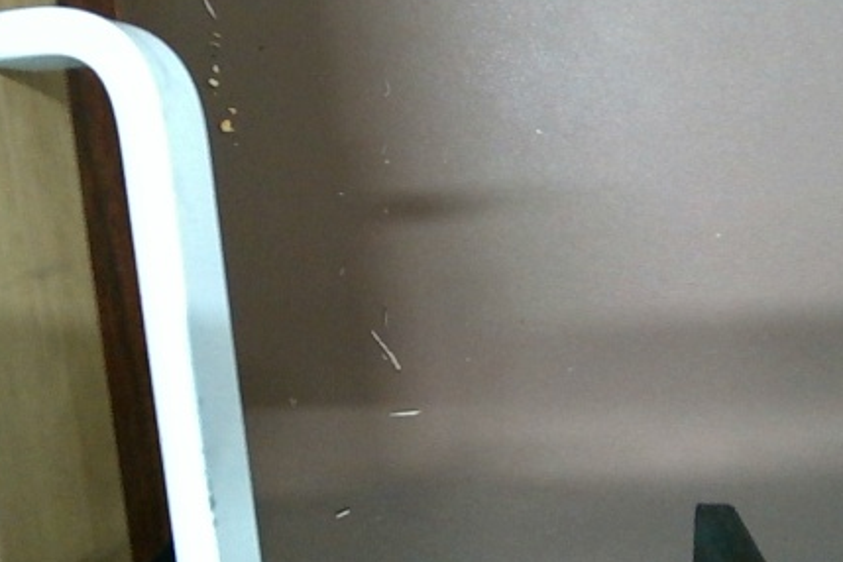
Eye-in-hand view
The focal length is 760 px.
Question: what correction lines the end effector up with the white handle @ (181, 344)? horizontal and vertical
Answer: The move is 4.0 centimeters to the left and 5.0 centimeters up.

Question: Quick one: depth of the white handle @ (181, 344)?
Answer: Its depth is about 11.3 centimeters.

